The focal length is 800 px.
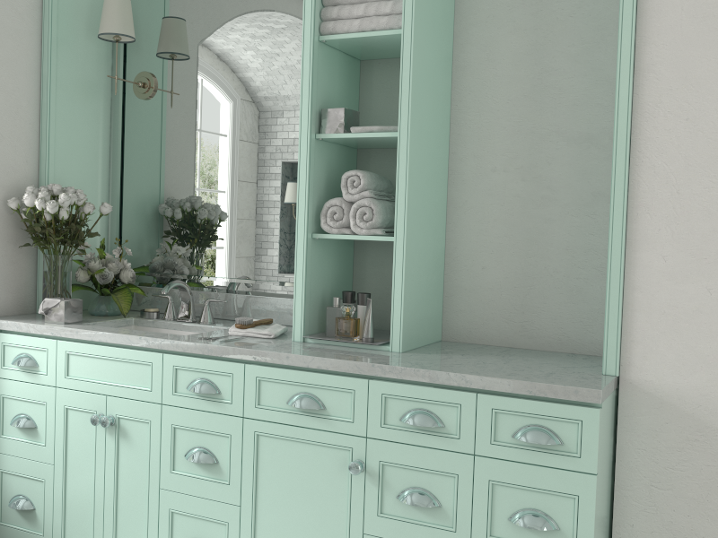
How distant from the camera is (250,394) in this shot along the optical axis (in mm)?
3090

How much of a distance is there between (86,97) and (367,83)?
1545mm

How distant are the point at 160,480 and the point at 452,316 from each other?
141 cm

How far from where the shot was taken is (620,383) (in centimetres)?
276

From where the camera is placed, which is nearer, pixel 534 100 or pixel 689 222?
pixel 689 222

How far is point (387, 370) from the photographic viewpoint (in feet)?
9.25

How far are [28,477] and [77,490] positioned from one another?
0.30 m

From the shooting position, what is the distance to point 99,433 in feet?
11.3

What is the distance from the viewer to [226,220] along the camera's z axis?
3997mm

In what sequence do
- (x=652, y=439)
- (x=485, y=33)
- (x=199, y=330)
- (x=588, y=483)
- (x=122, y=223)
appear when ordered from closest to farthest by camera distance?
(x=588, y=483)
(x=652, y=439)
(x=485, y=33)
(x=199, y=330)
(x=122, y=223)

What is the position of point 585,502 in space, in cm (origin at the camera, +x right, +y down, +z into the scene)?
(72, 74, 253)

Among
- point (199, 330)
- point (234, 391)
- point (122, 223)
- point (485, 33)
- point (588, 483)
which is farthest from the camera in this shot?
point (122, 223)

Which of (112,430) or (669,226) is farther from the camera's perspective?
(112,430)

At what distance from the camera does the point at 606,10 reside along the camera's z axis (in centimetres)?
315

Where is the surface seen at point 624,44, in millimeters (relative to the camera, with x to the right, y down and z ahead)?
(909, -770, 2704)

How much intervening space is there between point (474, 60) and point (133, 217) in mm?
2008

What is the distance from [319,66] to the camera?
3314mm

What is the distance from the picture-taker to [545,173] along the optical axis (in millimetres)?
3276

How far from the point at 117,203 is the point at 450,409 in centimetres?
240

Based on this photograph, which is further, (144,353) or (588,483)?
(144,353)

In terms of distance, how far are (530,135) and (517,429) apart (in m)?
1.29

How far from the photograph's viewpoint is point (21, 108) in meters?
3.86

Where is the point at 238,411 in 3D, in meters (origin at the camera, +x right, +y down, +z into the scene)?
(-0.47, 0.56, 3.12)
